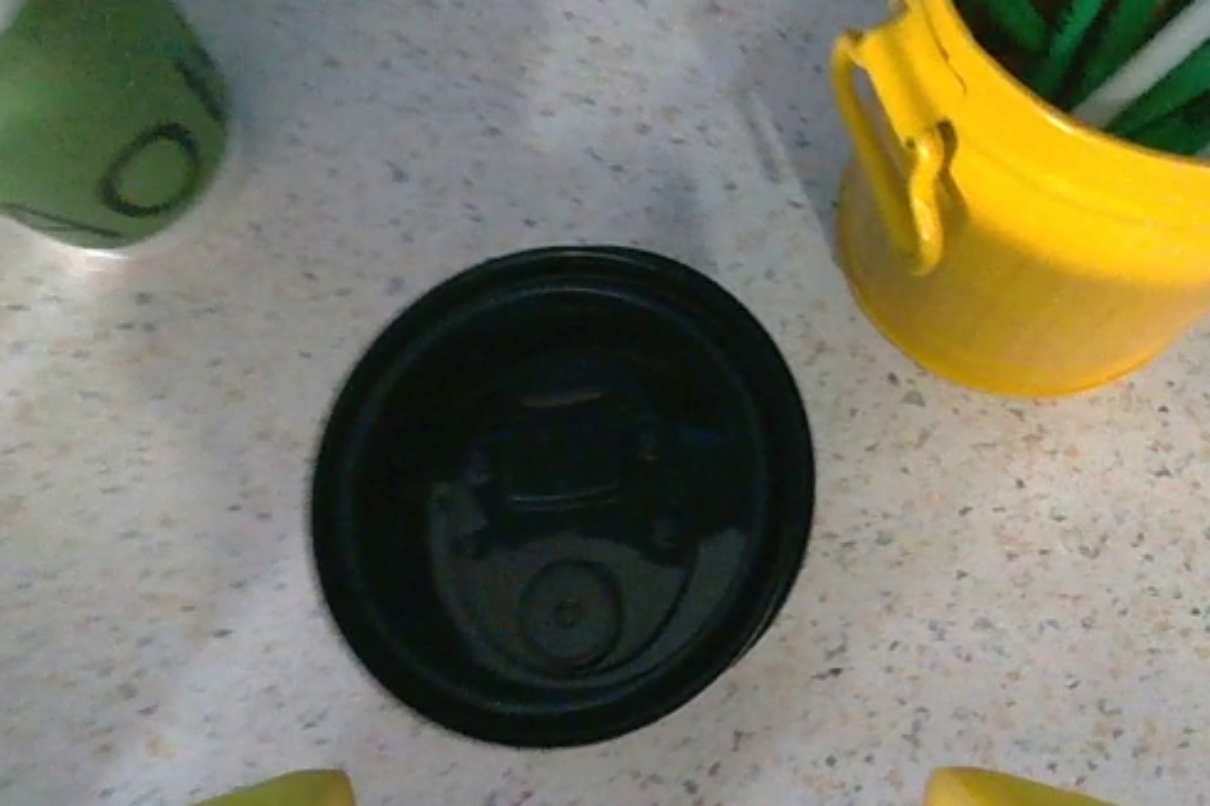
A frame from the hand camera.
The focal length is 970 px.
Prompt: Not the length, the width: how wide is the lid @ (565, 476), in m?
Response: 0.092 m

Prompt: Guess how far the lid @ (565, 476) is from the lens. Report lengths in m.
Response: 0.188 m

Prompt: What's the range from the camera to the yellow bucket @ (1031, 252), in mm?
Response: 161 mm

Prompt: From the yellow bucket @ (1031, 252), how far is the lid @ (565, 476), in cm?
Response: 9.2 cm

